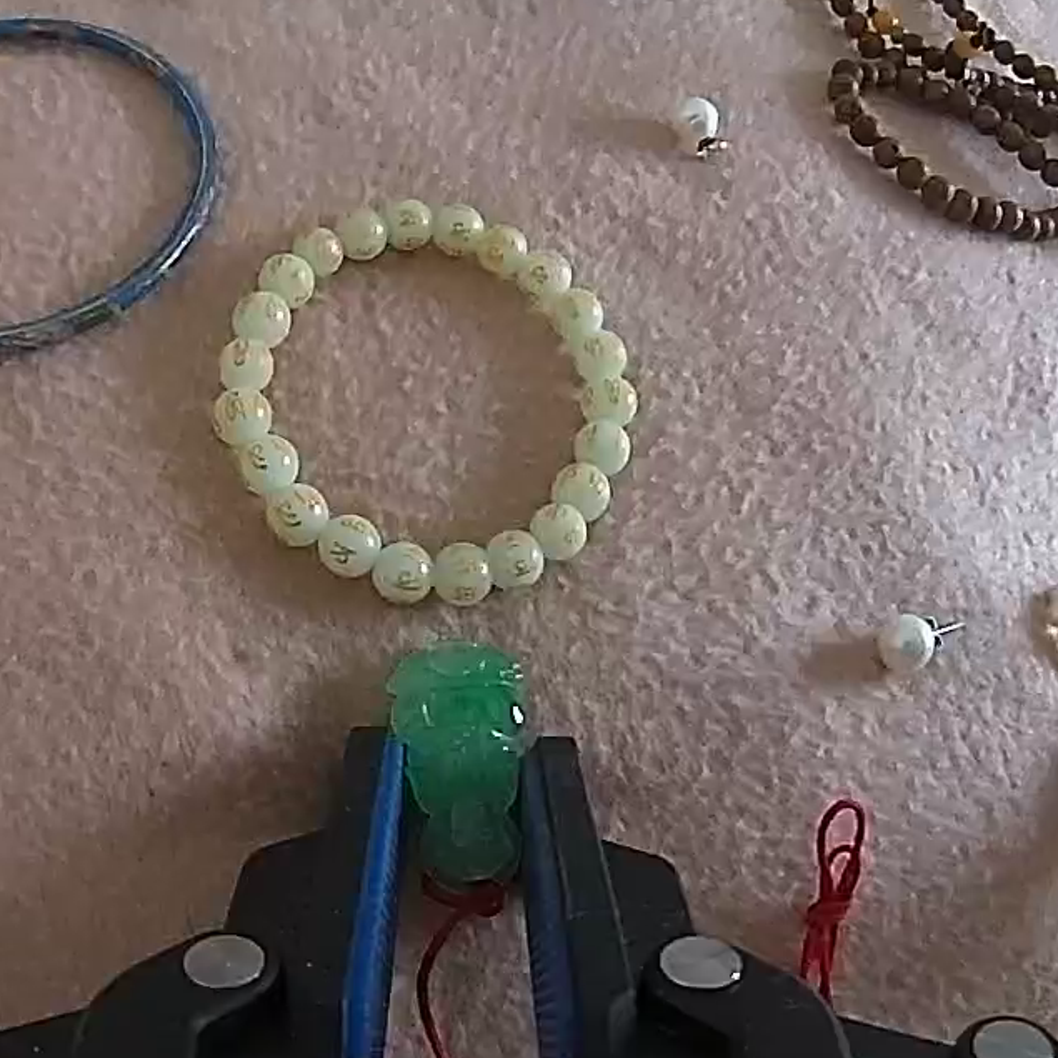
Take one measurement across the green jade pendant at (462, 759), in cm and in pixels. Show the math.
True size ≈ 2.9 cm
Opposite edges: (450, 641), (475, 881)
Size in the image = √((475 − 450)² + (881 − 641)²) = 241 px
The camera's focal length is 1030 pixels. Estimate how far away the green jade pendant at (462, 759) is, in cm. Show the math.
Depth = focal length × true size ÷ size in the image = 1030 × 2.9 ÷ 241 = 12.4 cm
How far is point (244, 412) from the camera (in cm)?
13.0
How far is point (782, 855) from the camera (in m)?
0.127
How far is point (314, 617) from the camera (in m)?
0.126
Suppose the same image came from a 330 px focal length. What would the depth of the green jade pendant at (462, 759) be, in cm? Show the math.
Depth = focal length × true size ÷ size in the image = 330 × 2.9 ÷ 241 = 4.0 cm
